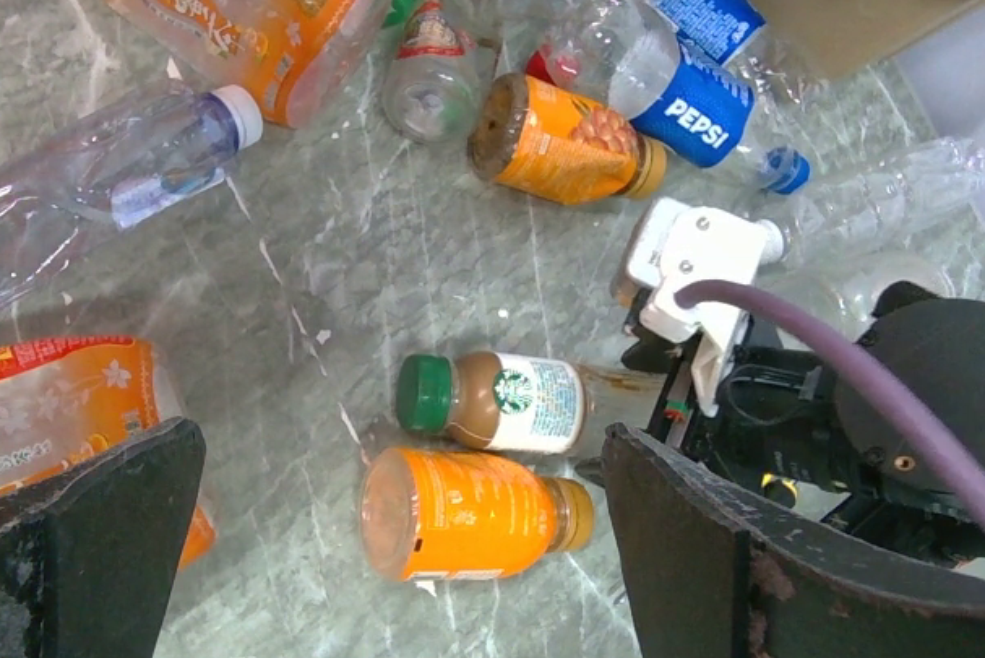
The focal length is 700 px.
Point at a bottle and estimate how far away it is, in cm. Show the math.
Position in the image: (145, 151)
Edge pixels: (46, 142), (103, 241)
Size in the image = sqrt((103 - 46)**2 + (241 - 142)**2) = 114 px
Physical size ~ 5.0 cm
Depth = focal length * physical size / size in the image = 700 * 5.0 / 114 = 30.7 cm
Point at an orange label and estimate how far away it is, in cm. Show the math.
Position in the image: (484, 510)
Edge pixels: (477, 454), (477, 579)
Size in the image = 579 - 454 = 125 px
Physical size ~ 5.9 cm
Depth = focal length * physical size / size in the image = 700 * 5.9 / 125 = 33.0 cm
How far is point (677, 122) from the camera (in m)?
0.432
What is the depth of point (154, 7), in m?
0.356
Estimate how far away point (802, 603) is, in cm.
7.0
